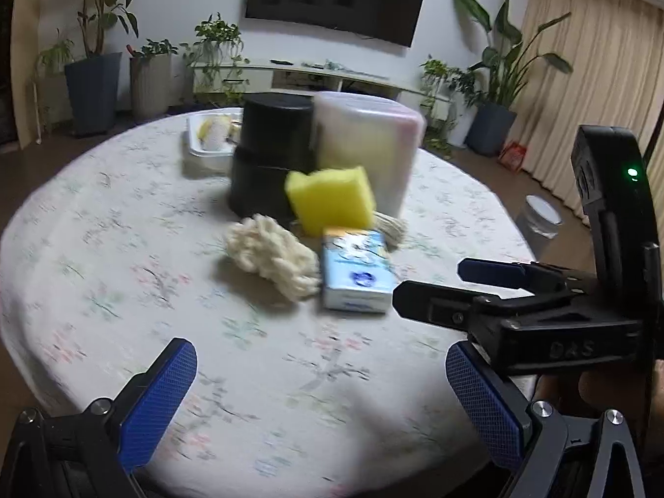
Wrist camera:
Is the blue tissue pack skinnier than 5 inches?
(A) No
(B) Yes
Answer: B
For moving the blue tissue pack to the translucent plastic container near (375, 133), state the direction in the image: up or down.
(A) up
(B) down
Answer: A
